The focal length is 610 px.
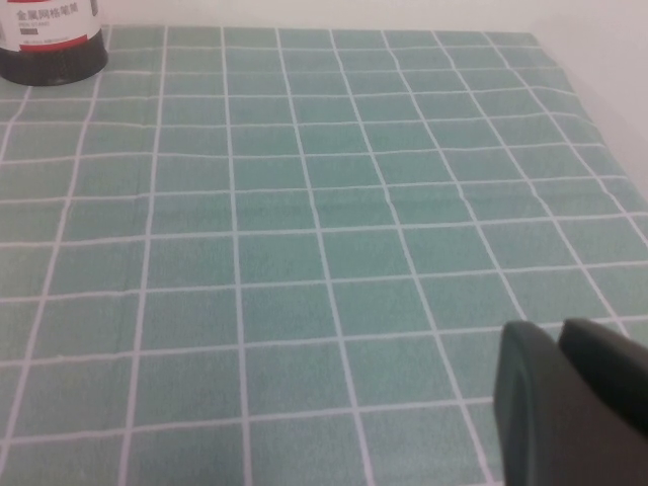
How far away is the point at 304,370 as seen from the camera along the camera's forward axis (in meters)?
0.287

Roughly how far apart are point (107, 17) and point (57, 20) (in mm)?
117

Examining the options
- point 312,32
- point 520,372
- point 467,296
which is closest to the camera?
point 520,372

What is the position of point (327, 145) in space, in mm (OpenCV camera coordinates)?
(9, -74, 429)

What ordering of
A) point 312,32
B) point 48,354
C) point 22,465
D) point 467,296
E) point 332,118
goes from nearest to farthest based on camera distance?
1. point 22,465
2. point 48,354
3. point 467,296
4. point 332,118
5. point 312,32

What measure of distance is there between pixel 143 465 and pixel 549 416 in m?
0.207

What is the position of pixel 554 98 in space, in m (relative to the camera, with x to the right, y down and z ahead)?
(0.197, -0.125, 0.507)

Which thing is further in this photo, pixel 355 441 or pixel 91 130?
pixel 91 130

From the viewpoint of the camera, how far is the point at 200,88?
47.4 centimetres

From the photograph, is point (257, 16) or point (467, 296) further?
point (257, 16)

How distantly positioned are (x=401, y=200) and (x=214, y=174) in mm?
122

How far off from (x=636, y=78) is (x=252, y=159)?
17.10 inches

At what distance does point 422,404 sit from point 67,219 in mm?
222

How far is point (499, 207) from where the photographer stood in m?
0.392

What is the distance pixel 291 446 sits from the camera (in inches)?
10.17

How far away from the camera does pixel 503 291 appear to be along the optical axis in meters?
0.337

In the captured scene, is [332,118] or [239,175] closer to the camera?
[239,175]

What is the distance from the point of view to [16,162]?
387 millimetres

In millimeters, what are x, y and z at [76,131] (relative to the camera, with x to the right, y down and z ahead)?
(-163, -81, 418)

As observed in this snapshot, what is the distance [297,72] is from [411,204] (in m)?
0.184

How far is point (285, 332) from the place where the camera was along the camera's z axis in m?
0.302

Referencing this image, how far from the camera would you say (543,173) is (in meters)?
0.424

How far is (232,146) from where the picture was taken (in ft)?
1.376
